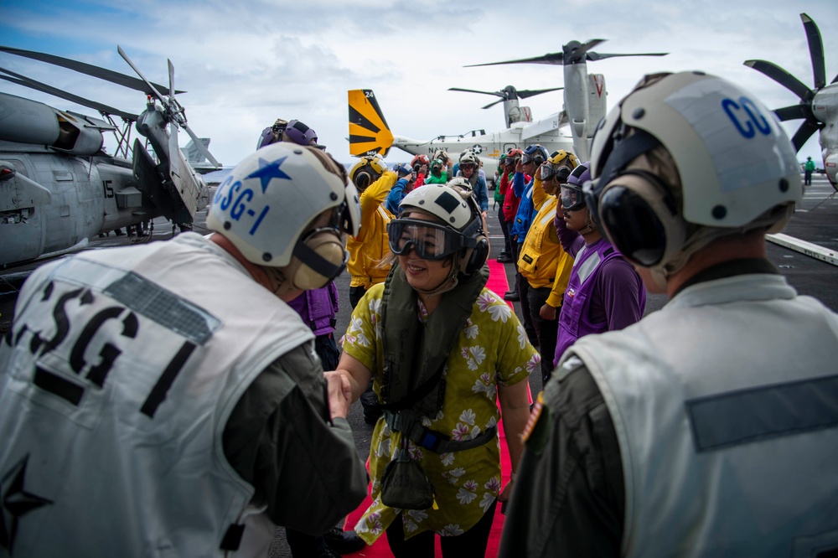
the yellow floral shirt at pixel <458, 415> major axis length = 0.59m
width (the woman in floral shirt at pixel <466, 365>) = 0.49m
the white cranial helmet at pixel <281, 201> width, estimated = 0.25m
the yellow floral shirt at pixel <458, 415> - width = 0.41m
